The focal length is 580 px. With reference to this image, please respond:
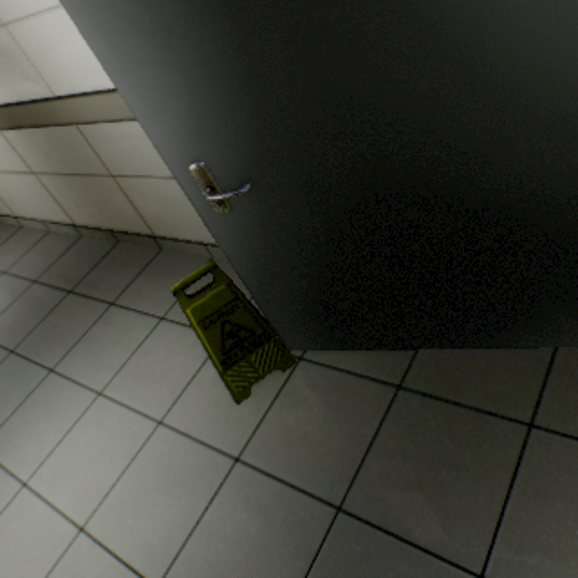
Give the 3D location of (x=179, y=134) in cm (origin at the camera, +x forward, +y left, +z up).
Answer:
(187, 36, 52)

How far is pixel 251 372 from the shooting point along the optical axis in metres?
2.59

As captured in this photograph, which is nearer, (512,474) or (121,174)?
(512,474)

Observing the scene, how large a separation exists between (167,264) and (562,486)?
2527 mm

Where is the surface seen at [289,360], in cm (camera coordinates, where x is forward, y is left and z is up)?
(263, 0, -29)

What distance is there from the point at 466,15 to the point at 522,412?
4.45 ft

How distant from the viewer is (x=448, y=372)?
7.50 feet

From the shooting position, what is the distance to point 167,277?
3.56m

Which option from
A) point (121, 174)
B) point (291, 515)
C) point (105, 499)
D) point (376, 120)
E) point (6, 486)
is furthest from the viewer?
point (121, 174)

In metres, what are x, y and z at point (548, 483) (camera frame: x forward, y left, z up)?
(1.89, -0.80, -0.58)

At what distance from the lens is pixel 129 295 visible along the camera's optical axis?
11.8ft

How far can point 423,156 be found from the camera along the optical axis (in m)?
1.66

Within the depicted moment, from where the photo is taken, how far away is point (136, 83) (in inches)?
69.5

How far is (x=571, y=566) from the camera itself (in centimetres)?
172

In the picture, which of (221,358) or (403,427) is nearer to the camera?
(403,427)

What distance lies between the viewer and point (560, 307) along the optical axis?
1975mm

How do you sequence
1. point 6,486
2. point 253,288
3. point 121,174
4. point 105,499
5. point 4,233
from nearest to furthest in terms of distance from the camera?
point 253,288, point 105,499, point 6,486, point 121,174, point 4,233

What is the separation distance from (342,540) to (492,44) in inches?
63.2

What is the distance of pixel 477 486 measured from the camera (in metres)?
1.97

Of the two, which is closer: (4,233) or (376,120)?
(376,120)

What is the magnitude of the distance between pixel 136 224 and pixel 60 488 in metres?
1.68

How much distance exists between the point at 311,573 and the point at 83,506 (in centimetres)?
111

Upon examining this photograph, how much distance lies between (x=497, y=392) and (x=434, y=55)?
49.8 inches
